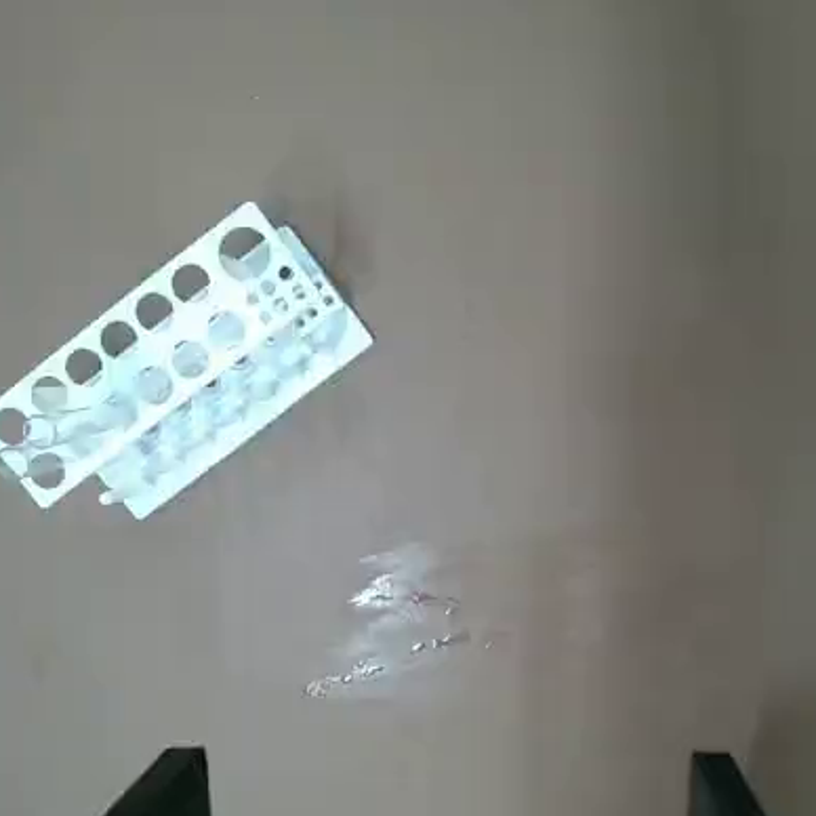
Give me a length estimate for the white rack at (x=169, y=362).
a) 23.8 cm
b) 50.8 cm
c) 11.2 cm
a
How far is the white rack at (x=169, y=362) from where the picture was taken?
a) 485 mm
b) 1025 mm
a
